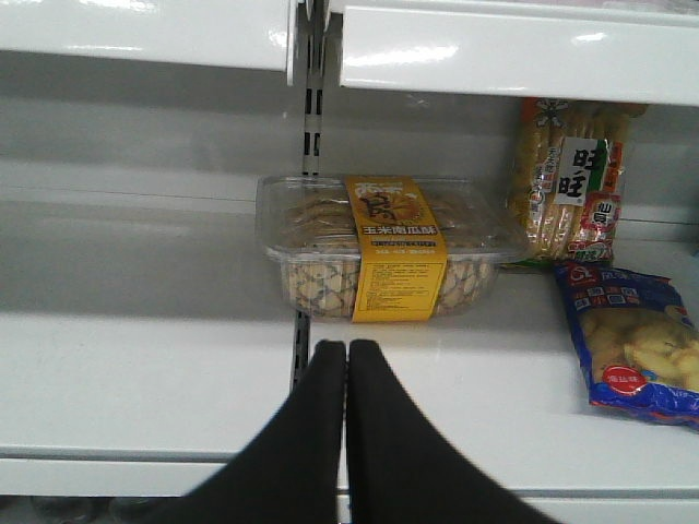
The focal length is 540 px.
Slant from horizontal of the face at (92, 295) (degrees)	0°
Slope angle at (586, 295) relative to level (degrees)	26°
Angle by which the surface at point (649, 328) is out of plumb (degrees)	87°
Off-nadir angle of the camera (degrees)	56°
